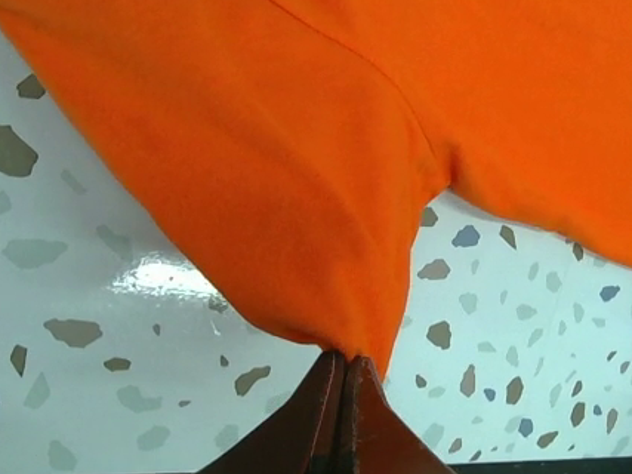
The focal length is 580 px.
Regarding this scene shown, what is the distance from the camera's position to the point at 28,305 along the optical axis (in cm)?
23.3

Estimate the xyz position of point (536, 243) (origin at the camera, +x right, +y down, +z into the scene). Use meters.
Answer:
(0.132, 0.004, 0.334)

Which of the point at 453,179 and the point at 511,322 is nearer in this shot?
the point at 453,179

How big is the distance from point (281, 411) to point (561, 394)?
1.076 feet

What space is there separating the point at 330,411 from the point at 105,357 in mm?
173

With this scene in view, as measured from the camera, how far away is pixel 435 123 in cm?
28.1

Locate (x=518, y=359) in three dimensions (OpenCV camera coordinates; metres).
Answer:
(0.127, 0.077, 0.348)

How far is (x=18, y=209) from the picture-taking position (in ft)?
0.741

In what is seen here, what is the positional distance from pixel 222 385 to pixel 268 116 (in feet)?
0.409

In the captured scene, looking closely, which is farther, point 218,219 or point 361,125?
point 361,125

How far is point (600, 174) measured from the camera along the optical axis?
34.2 centimetres

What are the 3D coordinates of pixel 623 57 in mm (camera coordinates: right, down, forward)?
(185, -108, 333)

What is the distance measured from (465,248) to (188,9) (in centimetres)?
18.1

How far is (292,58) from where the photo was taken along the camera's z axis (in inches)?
9.77

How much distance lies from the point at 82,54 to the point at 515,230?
0.234 m

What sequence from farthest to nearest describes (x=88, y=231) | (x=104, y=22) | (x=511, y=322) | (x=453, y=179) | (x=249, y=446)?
1. (x=511, y=322)
2. (x=453, y=179)
3. (x=88, y=231)
4. (x=104, y=22)
5. (x=249, y=446)

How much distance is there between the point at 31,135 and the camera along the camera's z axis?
0.223 m

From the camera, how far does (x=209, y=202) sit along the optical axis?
0.759ft

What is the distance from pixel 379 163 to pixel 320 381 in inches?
6.13

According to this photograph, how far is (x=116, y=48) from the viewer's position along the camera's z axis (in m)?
0.216

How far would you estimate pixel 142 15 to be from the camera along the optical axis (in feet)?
0.712

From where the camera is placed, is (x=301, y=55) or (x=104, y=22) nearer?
(x=104, y=22)

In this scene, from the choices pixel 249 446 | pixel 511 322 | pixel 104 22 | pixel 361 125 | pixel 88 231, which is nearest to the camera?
pixel 249 446
